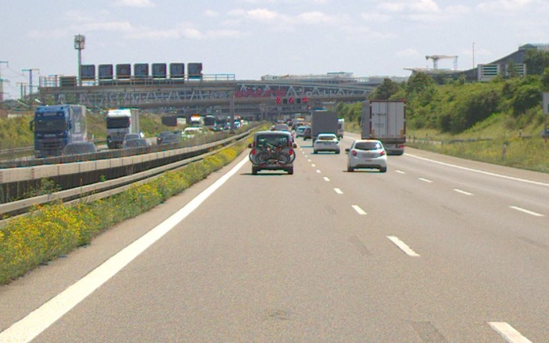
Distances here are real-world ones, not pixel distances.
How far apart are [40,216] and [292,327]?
9.75 metres

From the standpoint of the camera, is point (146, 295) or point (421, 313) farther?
point (146, 295)

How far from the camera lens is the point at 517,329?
724 inches

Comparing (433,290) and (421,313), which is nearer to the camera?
(421,313)

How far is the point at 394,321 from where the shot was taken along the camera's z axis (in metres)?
19.3

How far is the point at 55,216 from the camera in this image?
92.9 feet

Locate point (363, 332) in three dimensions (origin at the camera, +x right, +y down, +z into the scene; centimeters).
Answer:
(70, 126, 1821)

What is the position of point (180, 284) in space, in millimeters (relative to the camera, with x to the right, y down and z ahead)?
(-966, 1158, 23736)

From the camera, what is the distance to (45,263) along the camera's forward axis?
25752 millimetres

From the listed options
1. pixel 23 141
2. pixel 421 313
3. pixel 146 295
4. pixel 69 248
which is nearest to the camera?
pixel 421 313

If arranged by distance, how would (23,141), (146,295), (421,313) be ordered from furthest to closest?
(23,141)
(146,295)
(421,313)

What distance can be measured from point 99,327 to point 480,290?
5.89m

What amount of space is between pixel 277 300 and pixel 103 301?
1651 millimetres

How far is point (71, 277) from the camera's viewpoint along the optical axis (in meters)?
24.7

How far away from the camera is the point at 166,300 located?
2150 cm

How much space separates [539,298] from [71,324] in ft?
18.1

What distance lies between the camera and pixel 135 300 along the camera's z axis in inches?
842

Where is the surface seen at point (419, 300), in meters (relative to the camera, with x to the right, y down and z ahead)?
(1.37, 1.20, 21.73)

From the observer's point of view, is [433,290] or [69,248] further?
[69,248]

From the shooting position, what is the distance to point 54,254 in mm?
26807

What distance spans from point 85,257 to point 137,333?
11145mm

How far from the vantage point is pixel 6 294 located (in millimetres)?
22151

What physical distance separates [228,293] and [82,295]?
145 centimetres
